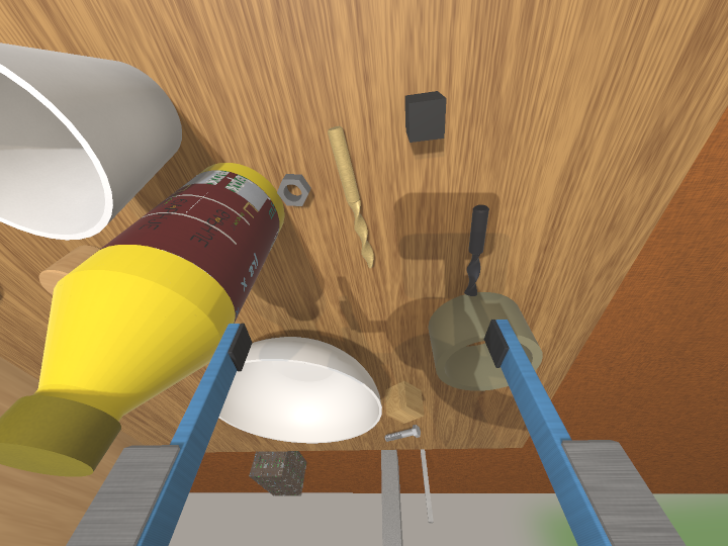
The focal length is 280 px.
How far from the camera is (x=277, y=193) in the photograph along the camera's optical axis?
0.642ft

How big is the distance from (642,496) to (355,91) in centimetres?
20.0

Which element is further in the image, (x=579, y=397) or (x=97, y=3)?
(x=579, y=397)

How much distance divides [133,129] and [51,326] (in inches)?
3.70

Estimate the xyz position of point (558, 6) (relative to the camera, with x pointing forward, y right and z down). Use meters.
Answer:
(0.139, 0.096, -0.132)

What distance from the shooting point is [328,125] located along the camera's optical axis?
0.580ft

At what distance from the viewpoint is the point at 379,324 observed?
296mm

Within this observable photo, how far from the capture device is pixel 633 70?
0.506 feet

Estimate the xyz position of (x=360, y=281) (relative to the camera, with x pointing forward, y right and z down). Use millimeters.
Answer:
(259, -3, 8)

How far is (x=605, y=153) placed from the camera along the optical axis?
182 millimetres

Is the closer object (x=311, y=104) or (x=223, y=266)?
(x=223, y=266)

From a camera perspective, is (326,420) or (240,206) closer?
(240,206)

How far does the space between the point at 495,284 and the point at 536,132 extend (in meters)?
0.128

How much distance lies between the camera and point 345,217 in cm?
21.8

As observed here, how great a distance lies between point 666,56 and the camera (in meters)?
0.150

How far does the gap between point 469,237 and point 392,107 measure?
112 millimetres

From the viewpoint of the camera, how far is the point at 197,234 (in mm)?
132
